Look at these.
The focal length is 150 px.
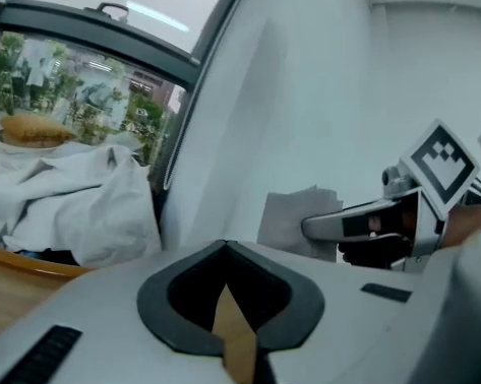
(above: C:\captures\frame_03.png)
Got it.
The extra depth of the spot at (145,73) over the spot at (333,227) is 8.7 inches.
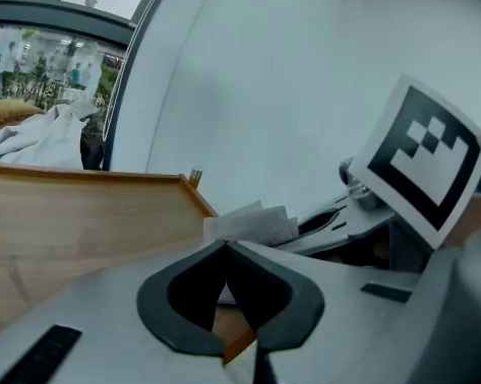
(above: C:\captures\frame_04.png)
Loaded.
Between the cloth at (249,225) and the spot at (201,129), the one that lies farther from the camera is the spot at (201,129).
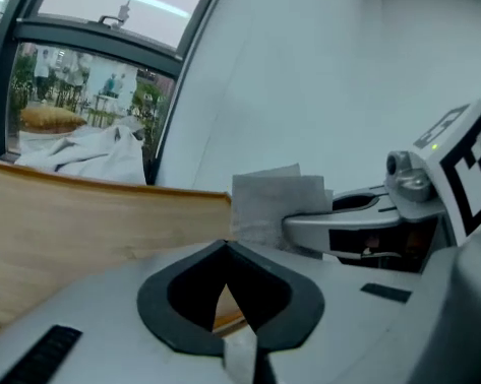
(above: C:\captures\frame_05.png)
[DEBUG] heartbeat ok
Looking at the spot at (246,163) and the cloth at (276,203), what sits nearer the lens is the cloth at (276,203).
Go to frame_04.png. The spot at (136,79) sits 13.6 inches from the camera.
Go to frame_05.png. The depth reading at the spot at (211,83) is 17.5 inches.
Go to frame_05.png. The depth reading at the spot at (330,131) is 11.6 inches.
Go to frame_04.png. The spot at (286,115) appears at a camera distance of 8.8 inches.
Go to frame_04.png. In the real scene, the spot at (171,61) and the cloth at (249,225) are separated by 17.1 inches, point to point.
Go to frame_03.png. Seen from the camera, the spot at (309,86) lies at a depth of 11.6 inches.
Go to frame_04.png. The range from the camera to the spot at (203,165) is 11.9 inches.
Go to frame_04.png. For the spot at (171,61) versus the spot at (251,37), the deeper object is the spot at (171,61).
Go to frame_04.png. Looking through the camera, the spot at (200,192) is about 12.3 inches away.
